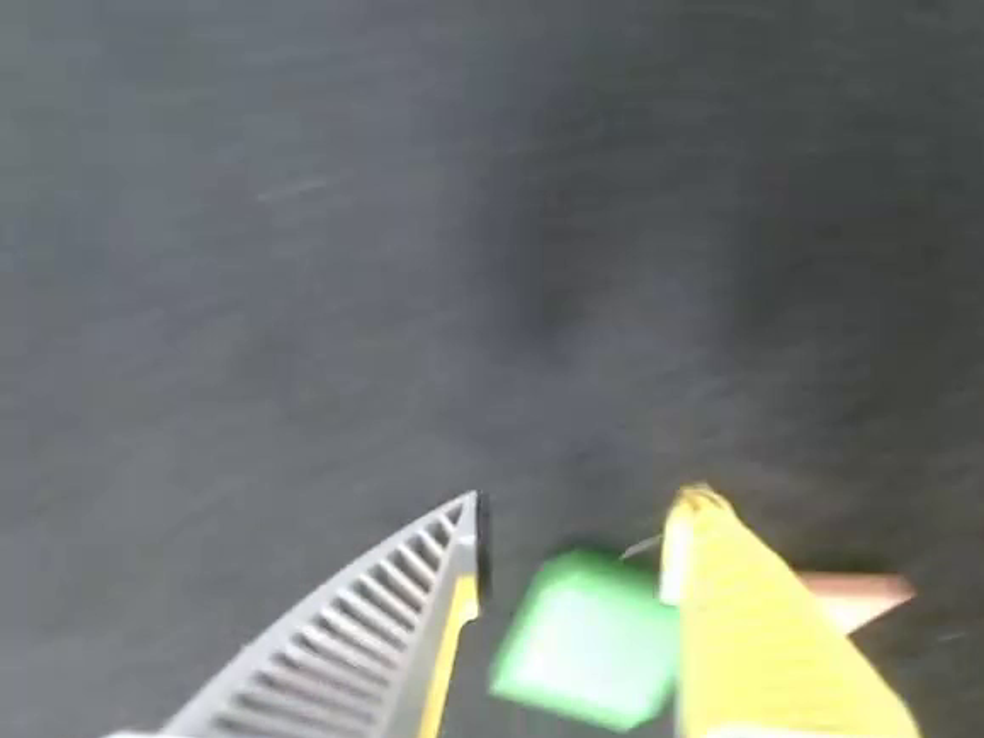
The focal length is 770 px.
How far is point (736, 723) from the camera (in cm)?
8.2
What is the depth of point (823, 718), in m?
0.08
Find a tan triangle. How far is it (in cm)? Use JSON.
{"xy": [864, 596], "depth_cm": 16.3}
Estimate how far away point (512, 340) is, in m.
0.14
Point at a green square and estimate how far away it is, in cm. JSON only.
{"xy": [587, 643], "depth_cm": 16.3}
